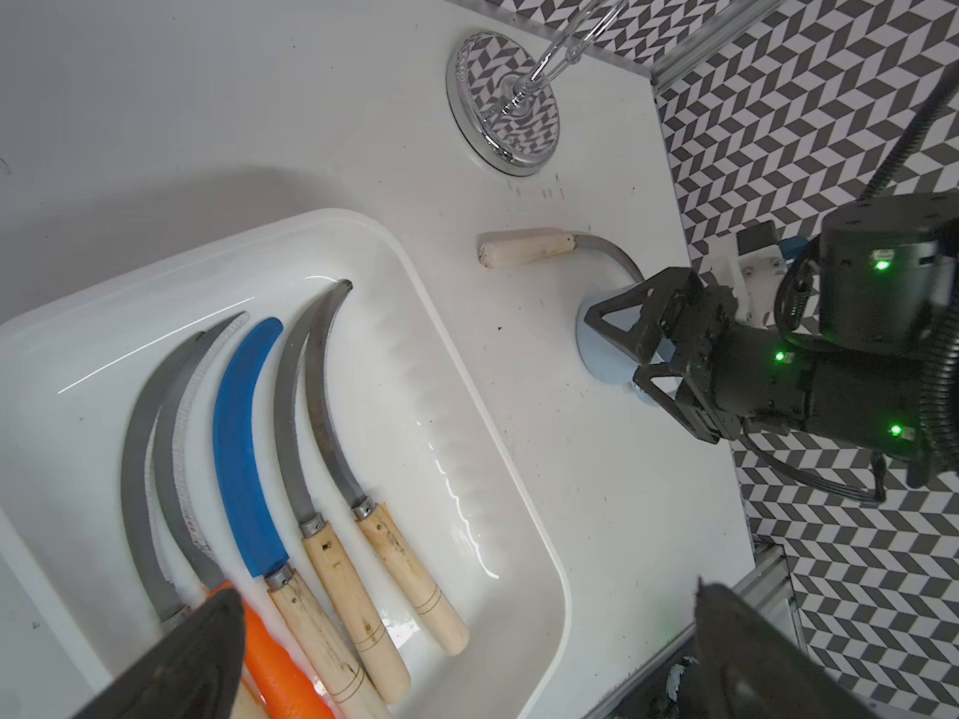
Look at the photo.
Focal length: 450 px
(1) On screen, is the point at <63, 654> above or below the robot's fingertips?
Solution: below
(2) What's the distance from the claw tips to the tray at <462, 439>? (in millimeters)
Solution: 285 mm
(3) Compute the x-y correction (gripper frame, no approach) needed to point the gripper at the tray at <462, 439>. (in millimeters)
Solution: right 18 mm, down 155 mm
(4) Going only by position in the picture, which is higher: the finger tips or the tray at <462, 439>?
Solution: the tray at <462, 439>
